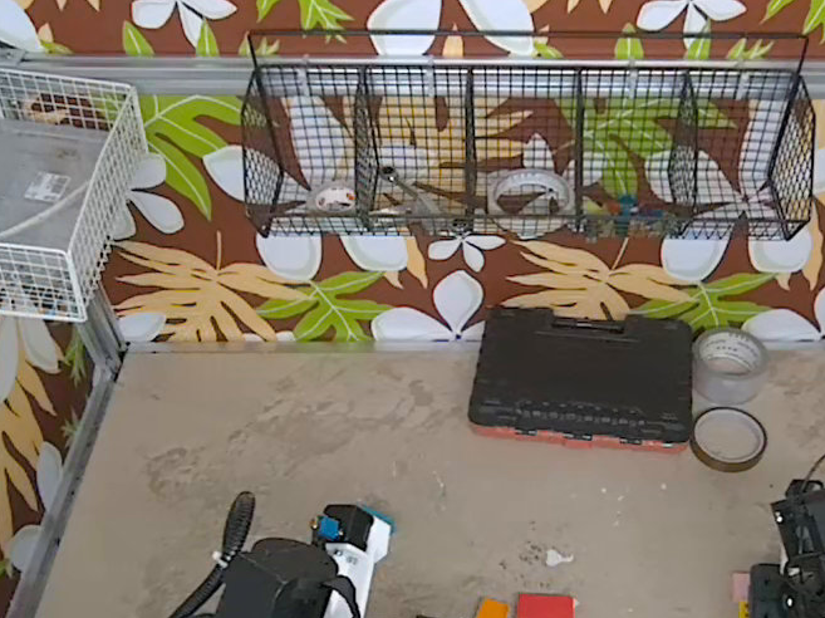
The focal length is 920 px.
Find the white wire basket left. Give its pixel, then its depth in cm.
(9, 189), 87.8 cm
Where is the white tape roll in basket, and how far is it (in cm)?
(517, 189), 100.2 cm
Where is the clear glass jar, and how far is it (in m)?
(726, 364), 1.202 m
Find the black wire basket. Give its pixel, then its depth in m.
(398, 132), 0.991 m
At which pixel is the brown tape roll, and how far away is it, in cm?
(723, 439), 112.0 cm
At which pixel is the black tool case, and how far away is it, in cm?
(540, 374), 114.9 cm
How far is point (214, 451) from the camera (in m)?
1.127
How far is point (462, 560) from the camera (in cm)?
102.7
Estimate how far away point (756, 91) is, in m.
0.941
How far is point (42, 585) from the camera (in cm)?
104.5
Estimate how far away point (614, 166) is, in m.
1.009
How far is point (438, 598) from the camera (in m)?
0.992
